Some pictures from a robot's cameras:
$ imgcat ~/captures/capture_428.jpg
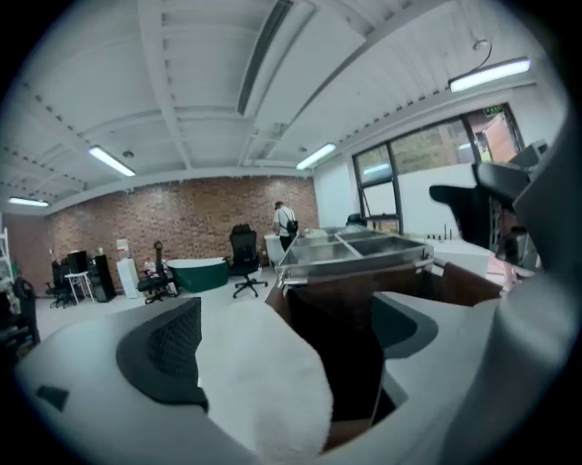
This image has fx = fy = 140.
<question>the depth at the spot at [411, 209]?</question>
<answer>I'd estimate 2.28 m.</answer>
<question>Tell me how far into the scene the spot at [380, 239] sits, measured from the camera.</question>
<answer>Its depth is about 0.53 m.</answer>
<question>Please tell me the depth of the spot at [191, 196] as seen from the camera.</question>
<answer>I'd say 2.80 m.</answer>
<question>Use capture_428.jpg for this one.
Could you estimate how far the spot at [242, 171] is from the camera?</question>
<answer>3.29 m or so.</answer>
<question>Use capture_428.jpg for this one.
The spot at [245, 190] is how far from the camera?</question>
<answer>Close to 3.38 m.</answer>
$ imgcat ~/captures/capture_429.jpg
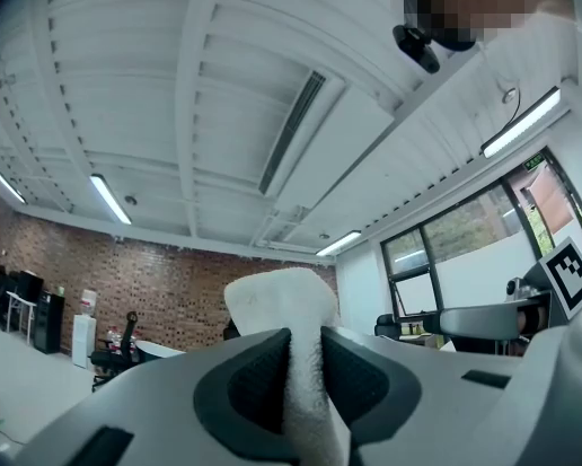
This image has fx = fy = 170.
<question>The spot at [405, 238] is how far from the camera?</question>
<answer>That's 3.08 m.</answer>
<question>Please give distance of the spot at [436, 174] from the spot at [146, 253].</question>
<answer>That's roughly 5.30 m.</answer>
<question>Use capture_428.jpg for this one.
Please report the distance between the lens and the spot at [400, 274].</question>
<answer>Approximately 0.25 m.</answer>
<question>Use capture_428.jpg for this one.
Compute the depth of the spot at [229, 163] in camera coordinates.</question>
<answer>Around 3.10 m.</answer>
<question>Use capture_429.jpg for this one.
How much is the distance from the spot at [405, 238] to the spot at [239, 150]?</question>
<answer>The distance is about 3.38 m.</answer>
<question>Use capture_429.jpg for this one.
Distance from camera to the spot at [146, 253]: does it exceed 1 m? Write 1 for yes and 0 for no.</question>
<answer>1</answer>
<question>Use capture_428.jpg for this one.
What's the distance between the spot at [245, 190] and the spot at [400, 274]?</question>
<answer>Looks like 3.60 m.</answer>
